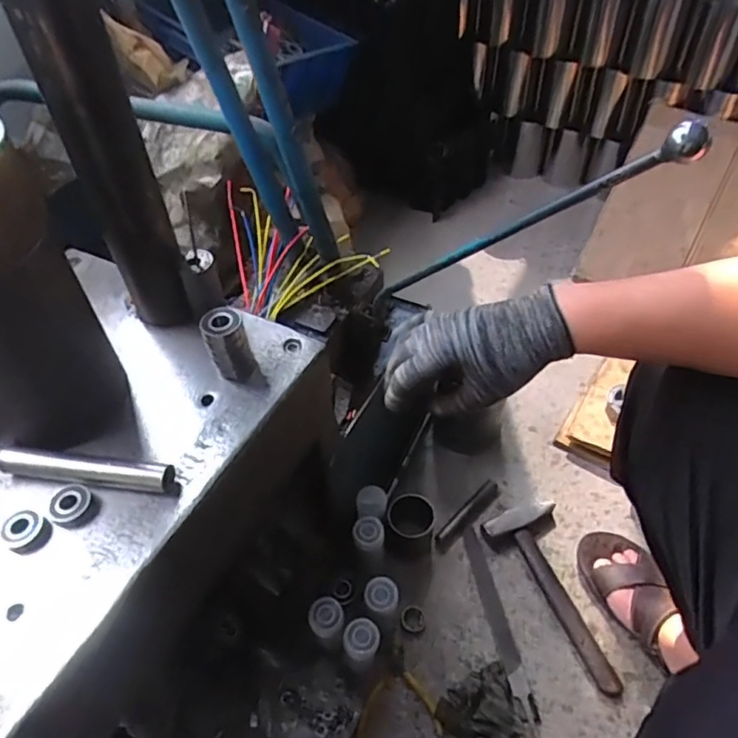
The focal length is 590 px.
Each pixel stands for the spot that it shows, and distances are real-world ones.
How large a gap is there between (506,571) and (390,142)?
1.055 metres

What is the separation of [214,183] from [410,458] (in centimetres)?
53.5

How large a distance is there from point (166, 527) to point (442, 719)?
0.490 metres

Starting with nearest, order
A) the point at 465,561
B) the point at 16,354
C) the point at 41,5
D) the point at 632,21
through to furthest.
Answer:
1. the point at 41,5
2. the point at 16,354
3. the point at 465,561
4. the point at 632,21

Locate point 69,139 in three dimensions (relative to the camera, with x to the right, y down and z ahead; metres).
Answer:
(-0.249, -0.191, 0.489)

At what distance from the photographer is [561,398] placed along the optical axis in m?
1.109

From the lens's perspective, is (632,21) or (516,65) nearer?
(632,21)

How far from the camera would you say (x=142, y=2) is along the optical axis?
1.067m

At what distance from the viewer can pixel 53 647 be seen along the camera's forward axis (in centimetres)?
41.9

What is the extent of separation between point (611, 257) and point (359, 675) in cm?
100.5

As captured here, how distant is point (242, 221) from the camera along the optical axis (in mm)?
778

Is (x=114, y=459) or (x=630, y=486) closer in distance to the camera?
(x=114, y=459)

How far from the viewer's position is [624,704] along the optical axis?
2.501ft

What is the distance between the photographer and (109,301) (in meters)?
0.664

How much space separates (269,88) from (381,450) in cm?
59.3

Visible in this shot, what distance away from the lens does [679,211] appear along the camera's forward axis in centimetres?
123.1

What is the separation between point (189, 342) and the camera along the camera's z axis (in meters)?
0.629

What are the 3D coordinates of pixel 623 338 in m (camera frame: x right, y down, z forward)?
(0.198, -0.024, 0.460)

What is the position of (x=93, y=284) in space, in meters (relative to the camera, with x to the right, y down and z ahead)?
(-0.322, -0.099, 0.689)

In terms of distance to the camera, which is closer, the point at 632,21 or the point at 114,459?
the point at 114,459

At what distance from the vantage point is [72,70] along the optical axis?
0.450 m

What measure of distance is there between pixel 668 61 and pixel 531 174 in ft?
1.324

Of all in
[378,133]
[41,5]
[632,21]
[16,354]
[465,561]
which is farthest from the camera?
[378,133]
